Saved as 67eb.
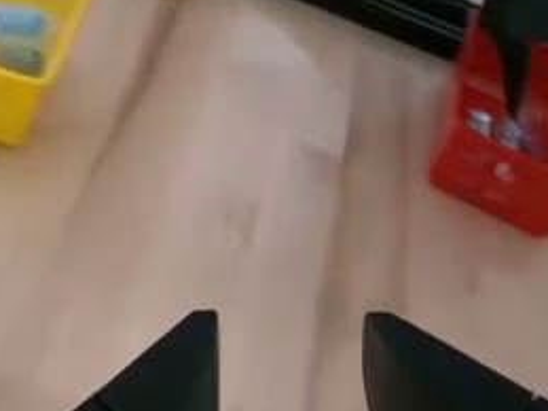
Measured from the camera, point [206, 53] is 45.6cm away.
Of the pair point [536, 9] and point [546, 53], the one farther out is point [546, 53].
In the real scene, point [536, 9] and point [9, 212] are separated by 28.3cm, point to point.
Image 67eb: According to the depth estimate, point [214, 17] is 48.7cm from the camera.
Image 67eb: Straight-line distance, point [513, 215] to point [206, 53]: 22.3cm.
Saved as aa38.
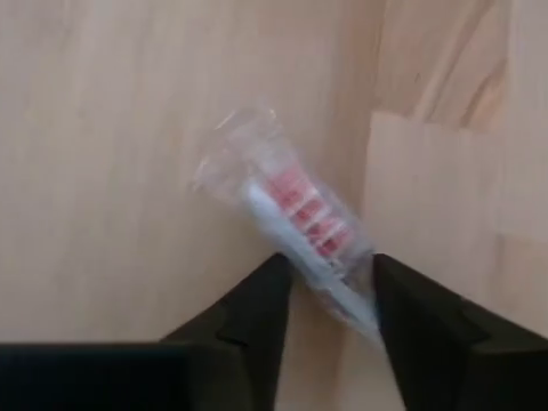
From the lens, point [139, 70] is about 10.9cm away.
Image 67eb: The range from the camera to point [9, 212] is 32.2cm.
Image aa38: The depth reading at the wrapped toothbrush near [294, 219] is 10.4cm.
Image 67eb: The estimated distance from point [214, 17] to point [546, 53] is 24.7cm.
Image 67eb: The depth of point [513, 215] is 44.1cm.
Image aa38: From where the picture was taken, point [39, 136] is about 10.5cm away.
